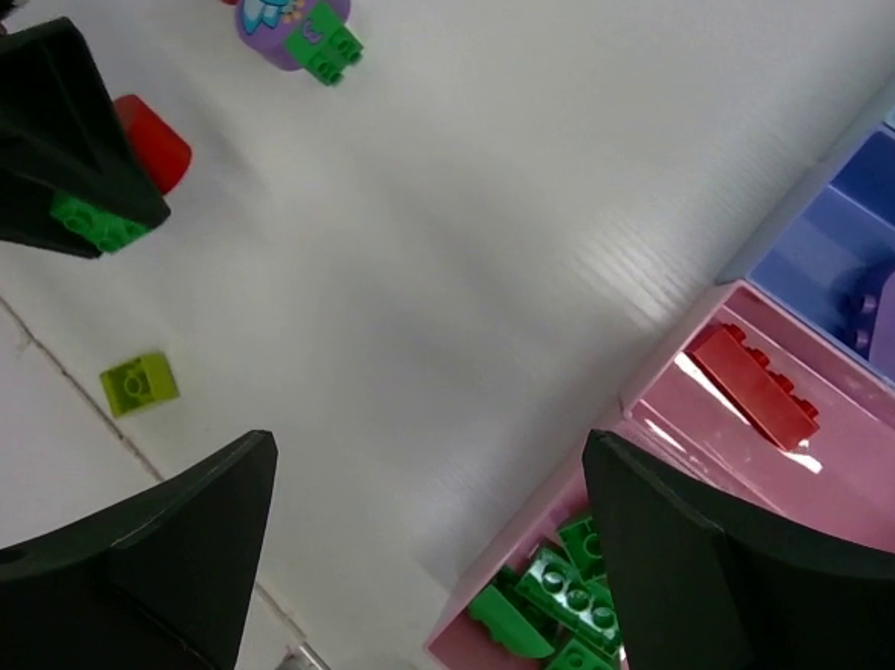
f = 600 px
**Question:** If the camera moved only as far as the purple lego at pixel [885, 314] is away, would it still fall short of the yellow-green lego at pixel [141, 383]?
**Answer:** Yes

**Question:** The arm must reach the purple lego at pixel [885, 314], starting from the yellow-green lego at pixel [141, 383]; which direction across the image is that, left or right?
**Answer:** Right

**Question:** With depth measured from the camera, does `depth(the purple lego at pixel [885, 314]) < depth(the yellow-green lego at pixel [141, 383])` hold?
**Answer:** Yes

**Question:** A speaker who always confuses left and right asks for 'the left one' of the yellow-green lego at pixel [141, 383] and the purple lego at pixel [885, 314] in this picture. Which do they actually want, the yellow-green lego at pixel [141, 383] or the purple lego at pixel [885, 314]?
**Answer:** The purple lego

